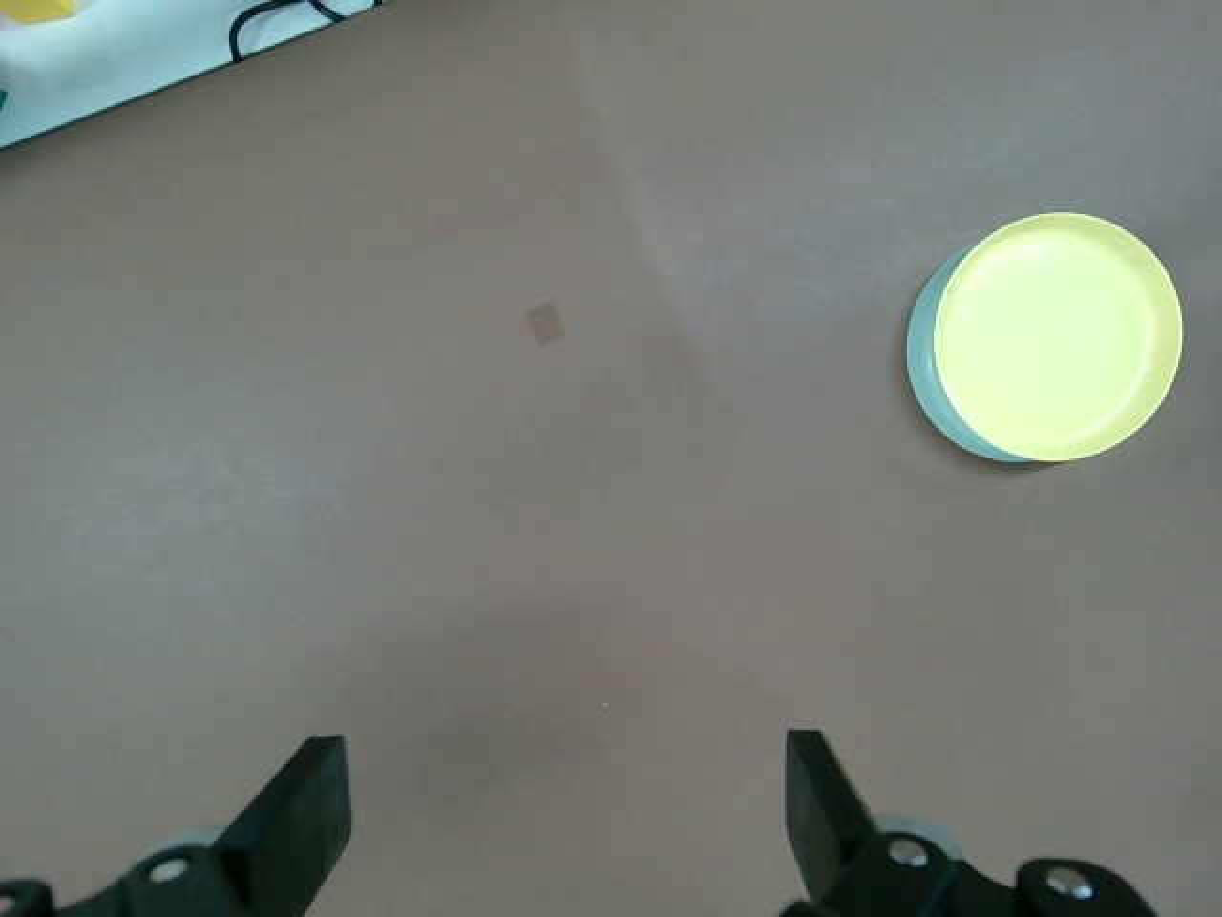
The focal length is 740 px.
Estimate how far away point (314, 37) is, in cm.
58.9
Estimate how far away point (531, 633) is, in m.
0.613
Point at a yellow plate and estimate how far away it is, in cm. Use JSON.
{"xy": [1058, 329], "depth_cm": 56.4}
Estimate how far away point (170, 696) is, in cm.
62.9
